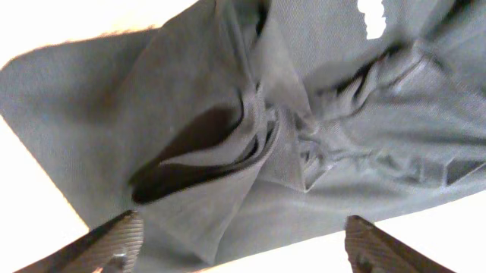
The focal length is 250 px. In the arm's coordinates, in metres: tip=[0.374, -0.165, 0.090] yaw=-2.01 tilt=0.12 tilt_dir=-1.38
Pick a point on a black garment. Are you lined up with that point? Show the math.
Black garment: pixel (248, 122)
Where the gripper would land: (232, 150)
Offset right in the image ≈ 0.009 m
Offset up in the image ≈ 0.018 m
Image right, in the arm's axes = (cos(yaw), sin(yaw)) = (cos(-2.01), sin(-2.01)) = (-0.425, -0.905)
Image up, in the arm's axes = (-sin(yaw), cos(yaw)) = (0.905, -0.425)
Move = offset right · image right + offset up · image up = 0.009 · (-0.425, -0.905) + 0.018 · (0.905, -0.425) = (0.012, -0.016) m
Goal = tip + move = (0.374, -0.165) + (0.012, -0.016) = (0.386, -0.181) m
Distance to move = √(0.012² + (-0.016)²) = 0.02000 m
Lined up (within 0.02 m)? 0.02000 ≥ 0.02, so no
